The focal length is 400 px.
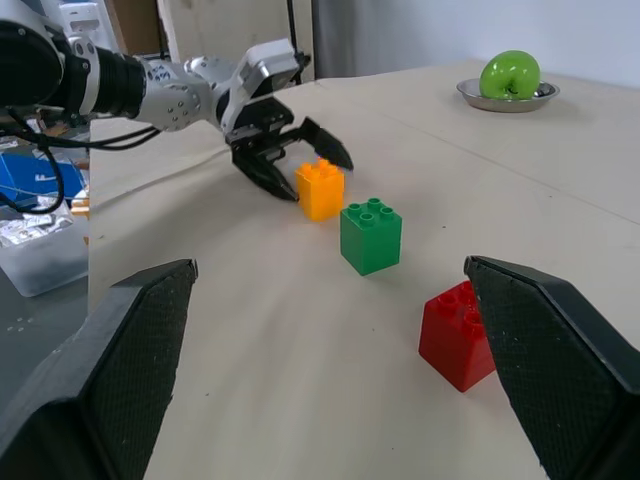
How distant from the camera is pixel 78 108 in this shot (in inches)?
12.69

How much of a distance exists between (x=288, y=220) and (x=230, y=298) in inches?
4.06

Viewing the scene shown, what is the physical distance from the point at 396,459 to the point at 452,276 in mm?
136

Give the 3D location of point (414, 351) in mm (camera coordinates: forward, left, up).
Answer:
(219, -55, -63)

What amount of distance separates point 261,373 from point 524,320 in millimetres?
162

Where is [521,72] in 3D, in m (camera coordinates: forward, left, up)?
(0.541, -0.285, 0.230)

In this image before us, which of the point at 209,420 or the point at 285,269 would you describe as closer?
the point at 209,420

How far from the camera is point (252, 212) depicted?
359 mm

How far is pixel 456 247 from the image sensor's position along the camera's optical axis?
0.977 ft

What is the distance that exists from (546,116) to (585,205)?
0.263m

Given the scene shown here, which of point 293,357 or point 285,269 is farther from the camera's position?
point 285,269

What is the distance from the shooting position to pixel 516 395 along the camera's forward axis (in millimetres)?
80

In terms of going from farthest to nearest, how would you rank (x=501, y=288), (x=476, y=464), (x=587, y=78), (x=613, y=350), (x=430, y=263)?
1. (x=587, y=78)
2. (x=430, y=263)
3. (x=476, y=464)
4. (x=501, y=288)
5. (x=613, y=350)

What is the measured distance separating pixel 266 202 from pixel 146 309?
30.3 centimetres

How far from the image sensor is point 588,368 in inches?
2.40

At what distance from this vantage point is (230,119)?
0.356 m

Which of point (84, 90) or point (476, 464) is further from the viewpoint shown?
point (84, 90)

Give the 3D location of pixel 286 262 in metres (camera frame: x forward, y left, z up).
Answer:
(0.295, 0.021, -0.018)

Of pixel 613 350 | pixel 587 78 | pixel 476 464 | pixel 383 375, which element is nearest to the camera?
pixel 613 350

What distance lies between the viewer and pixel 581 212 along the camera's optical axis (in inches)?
12.79

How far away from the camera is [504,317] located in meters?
0.086

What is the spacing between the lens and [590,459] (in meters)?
0.061

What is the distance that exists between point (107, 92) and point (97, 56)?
0.028 metres
